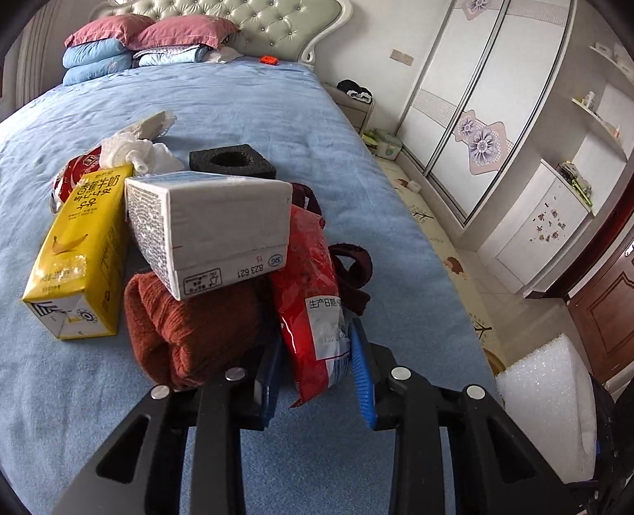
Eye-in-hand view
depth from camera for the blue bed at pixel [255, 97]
around 48.0cm
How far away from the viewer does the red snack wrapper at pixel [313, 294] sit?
around 11.3cm
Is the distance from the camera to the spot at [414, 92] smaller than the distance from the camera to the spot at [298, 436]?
no
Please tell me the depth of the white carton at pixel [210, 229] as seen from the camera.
around 7.7cm
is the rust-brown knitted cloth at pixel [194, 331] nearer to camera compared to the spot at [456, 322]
yes
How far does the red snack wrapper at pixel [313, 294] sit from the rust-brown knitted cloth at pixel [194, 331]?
around 5.4cm
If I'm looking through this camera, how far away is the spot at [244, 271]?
around 9.2cm
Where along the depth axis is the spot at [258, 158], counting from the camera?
around 22.8cm
